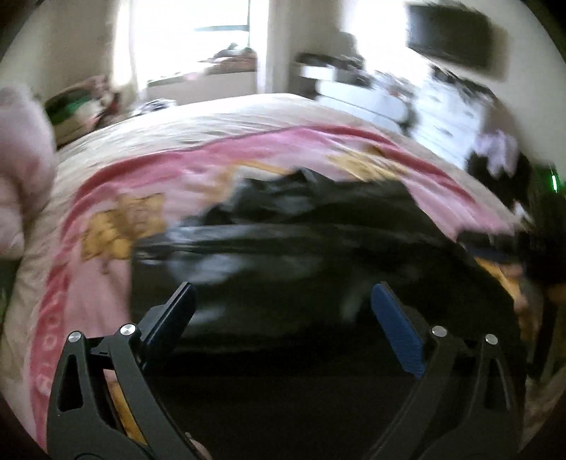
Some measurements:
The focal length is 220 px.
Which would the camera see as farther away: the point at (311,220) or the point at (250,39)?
point at (250,39)
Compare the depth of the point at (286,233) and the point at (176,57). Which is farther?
point at (176,57)
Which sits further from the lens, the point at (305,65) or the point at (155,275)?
point at (305,65)
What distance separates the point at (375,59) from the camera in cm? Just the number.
160
